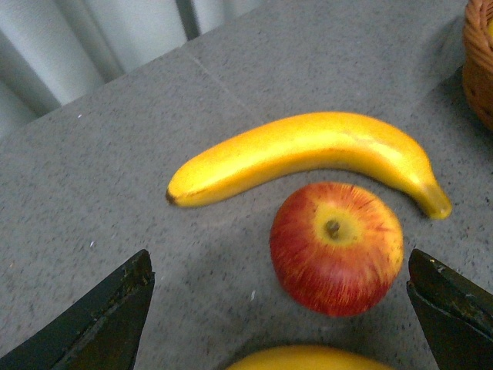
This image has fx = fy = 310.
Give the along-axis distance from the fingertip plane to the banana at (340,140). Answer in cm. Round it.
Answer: 14
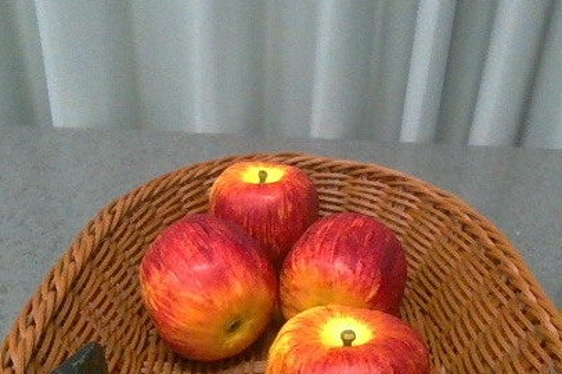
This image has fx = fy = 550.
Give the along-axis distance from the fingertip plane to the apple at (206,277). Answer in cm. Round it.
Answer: 14
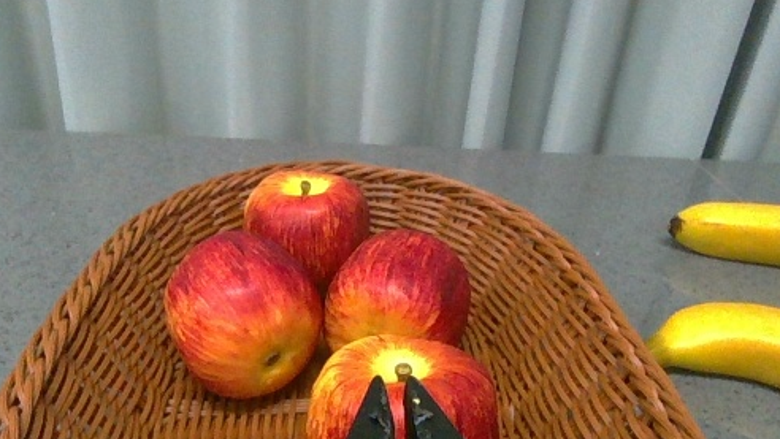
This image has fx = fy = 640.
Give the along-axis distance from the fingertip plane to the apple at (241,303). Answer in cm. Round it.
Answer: 14
